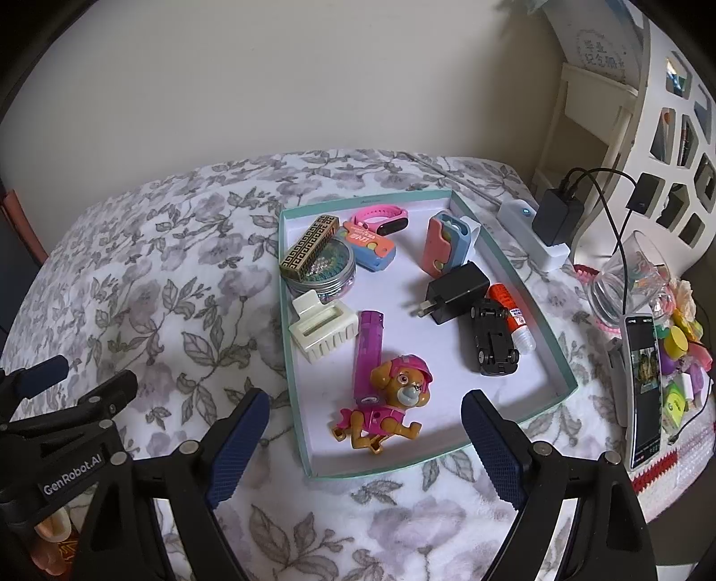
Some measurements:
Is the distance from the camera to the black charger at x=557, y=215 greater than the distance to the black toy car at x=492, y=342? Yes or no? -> Yes
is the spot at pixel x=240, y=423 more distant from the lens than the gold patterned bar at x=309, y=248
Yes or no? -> No
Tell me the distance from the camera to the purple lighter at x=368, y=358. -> 22.2 centimetres
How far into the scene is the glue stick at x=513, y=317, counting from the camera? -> 22.8 centimetres
